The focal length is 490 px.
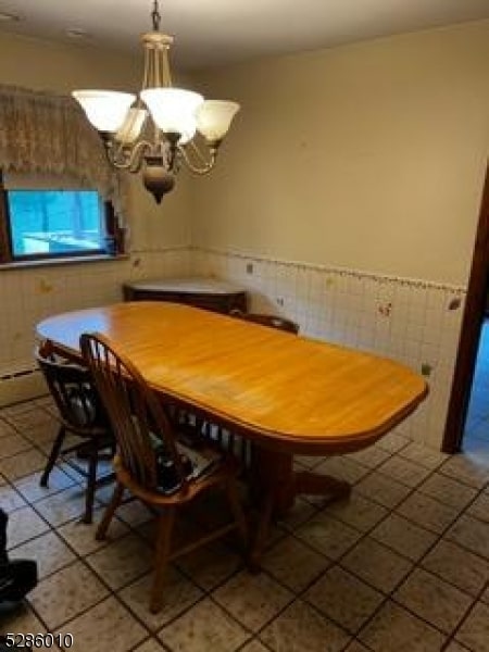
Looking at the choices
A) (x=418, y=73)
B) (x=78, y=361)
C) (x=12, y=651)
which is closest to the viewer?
(x=12, y=651)

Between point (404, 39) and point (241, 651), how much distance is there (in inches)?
114

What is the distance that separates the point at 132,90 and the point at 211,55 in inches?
24.5

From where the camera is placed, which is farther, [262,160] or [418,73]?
[262,160]

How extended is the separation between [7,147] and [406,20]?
7.56ft

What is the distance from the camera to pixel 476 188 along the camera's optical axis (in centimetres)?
247

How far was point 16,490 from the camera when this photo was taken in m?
2.35

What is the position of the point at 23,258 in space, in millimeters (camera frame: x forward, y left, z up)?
(3191, 1453, 446)

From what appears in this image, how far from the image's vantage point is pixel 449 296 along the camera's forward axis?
2.65 meters

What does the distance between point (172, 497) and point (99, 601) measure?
493mm

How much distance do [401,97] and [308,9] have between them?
71 centimetres

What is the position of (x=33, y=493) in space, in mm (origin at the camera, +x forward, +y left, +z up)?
(2332, 1015, -806)

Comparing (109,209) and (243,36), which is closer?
(243,36)

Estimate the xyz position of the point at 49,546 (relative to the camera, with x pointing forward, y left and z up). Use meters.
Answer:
(2.00, 0.80, -0.91)

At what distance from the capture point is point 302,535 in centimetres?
210

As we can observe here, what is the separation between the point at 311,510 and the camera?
227 centimetres

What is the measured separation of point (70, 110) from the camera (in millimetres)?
3111

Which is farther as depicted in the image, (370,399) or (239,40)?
(239,40)

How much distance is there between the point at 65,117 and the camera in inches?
122

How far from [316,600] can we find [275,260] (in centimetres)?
226

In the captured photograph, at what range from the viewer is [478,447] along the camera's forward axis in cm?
291

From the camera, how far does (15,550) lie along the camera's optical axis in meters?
1.98

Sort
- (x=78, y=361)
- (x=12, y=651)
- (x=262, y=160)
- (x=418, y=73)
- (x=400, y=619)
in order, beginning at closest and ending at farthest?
(x=12, y=651)
(x=400, y=619)
(x=78, y=361)
(x=418, y=73)
(x=262, y=160)
